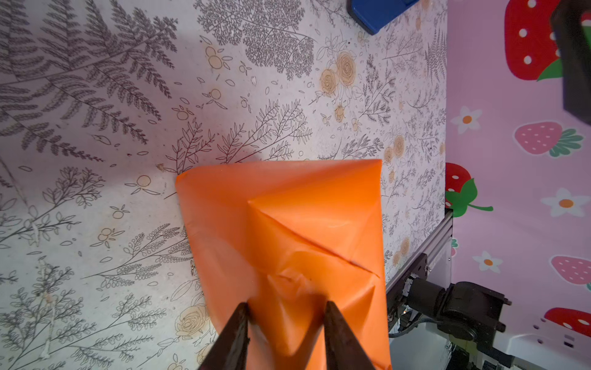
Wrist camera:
- Tell which is farther away: pixel (x=291, y=42) or pixel (x=195, y=47). Return JSON.
- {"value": "pixel (x=291, y=42)"}
- Which is the closer of the two, pixel (x=450, y=133) or pixel (x=326, y=108)? Return JSON.
- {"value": "pixel (x=326, y=108)"}
- Which one is closer to the lens, pixel (x=423, y=296) or pixel (x=212, y=74), in this image? Return JSON.
- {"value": "pixel (x=212, y=74)"}
- Roughly how far is pixel (x=291, y=42) from pixel (x=423, y=296) in the actual scene? I need it in meters. Return JSON.
- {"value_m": 0.477}
- How distant is pixel (x=195, y=47) from pixel (x=61, y=187)? I need it in meters. Return JSON.
- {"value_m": 0.131}
